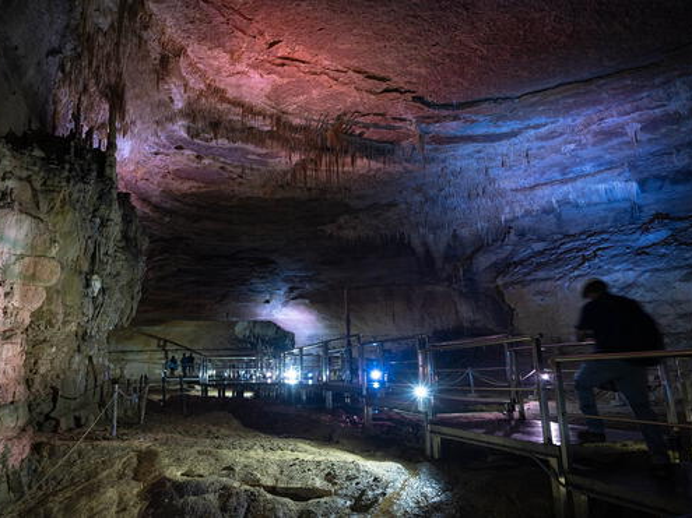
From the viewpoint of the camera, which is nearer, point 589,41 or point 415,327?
point 589,41

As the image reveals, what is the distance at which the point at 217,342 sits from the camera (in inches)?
1059

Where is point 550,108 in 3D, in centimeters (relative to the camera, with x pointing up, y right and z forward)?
(284, 382, 965)

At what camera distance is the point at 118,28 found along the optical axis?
6975 millimetres

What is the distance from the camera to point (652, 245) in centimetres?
1327

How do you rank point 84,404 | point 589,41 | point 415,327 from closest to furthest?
point 589,41
point 84,404
point 415,327

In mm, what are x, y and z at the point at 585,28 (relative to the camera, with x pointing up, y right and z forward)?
(3261, 3367, 7283)

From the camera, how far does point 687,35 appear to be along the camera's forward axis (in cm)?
758

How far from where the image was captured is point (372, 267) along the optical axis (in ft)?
59.0

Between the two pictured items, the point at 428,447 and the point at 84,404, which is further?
the point at 84,404

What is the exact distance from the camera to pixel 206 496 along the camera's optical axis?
5.20m

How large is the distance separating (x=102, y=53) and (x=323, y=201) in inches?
284

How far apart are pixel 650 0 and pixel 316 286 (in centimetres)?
1435

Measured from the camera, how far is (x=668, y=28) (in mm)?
7368

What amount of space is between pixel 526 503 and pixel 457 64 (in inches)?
248

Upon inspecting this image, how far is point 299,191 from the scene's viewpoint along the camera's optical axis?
13022mm

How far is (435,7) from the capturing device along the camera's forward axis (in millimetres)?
6721

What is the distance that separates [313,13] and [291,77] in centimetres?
162

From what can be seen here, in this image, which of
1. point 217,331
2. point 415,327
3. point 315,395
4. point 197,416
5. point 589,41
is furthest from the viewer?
point 217,331

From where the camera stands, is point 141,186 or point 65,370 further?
point 141,186

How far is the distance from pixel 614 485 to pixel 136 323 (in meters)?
21.5

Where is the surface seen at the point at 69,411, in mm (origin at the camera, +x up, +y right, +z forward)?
(-2725, -4950, 8672)

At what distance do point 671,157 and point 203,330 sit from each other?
2090 centimetres
